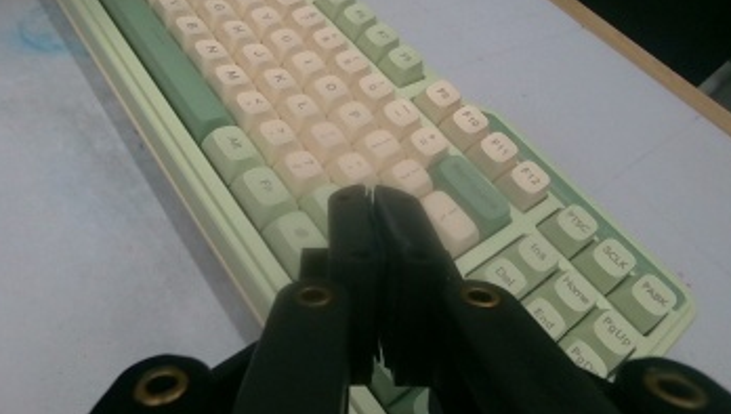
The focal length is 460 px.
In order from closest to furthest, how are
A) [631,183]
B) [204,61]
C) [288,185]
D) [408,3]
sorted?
[288,185] < [204,61] < [631,183] < [408,3]

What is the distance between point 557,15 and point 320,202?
0.352 metres

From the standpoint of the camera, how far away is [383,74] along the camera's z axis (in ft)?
0.759

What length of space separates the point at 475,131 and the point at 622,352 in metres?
0.104

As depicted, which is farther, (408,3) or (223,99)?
(408,3)

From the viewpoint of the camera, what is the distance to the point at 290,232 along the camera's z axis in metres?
0.159

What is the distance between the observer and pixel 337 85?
0.211 meters

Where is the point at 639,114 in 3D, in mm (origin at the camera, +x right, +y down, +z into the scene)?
(201, -68, 351)

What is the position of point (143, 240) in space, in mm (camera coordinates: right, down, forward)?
(-85, 13, 170)

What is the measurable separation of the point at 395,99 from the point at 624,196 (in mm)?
161

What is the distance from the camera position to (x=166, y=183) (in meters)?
0.188

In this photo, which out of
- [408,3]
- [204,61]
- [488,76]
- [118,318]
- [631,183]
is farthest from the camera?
[408,3]

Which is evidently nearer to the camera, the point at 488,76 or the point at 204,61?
the point at 204,61

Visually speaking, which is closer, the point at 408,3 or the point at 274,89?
the point at 274,89

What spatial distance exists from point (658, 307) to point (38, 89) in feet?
0.901

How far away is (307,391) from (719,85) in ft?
5.691

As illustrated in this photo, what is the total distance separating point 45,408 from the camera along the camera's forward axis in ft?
0.421

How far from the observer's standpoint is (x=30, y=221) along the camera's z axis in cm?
16.0

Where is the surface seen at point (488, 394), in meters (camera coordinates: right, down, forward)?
(0.016, 0.024, 0.060)

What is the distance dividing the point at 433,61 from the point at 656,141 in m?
0.168

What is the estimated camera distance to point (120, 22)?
0.205 metres

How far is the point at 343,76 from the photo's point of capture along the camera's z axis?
0.218 metres

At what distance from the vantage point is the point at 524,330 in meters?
0.067
